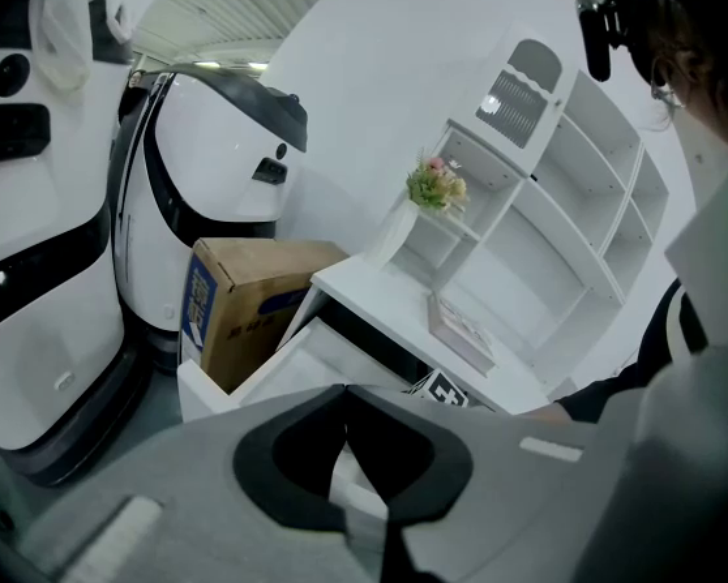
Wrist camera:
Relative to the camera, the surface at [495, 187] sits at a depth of 65.1cm.
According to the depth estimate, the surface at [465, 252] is 64.9cm from the camera.
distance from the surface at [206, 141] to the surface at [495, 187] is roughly 94.9cm
